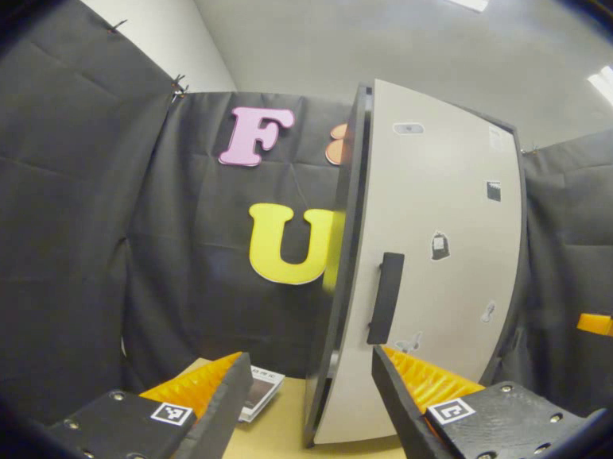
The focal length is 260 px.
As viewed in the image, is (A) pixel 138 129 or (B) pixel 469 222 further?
(A) pixel 138 129

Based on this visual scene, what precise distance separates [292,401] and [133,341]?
744 millimetres

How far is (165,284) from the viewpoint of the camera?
89.0cm

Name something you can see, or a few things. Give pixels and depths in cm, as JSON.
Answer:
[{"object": "cabinet", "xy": [351, 202], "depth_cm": 42.4}, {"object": "thin booklet", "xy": [257, 391], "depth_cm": 58.9}, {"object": "straight black bar handle", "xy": [385, 297], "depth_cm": 37.3}]

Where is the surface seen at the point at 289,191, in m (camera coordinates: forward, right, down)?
(0.999, -0.070, -0.171)

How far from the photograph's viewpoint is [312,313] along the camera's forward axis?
90.8 cm

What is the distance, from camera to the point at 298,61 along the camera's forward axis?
6.557ft

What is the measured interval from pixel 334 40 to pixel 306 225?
203.4 centimetres

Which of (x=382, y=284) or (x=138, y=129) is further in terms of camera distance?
(x=138, y=129)

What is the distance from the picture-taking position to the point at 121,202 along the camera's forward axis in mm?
821

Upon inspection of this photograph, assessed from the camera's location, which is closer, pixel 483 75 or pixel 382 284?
pixel 382 284

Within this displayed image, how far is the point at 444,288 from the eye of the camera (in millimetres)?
400

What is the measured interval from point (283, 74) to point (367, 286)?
2.70 m

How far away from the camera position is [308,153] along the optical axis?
3.415 ft

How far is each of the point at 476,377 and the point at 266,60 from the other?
2.98m

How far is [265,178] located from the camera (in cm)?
100.8

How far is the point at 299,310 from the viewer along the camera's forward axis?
0.91 m

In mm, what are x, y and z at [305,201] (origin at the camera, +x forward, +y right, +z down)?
(992, -3, -126)
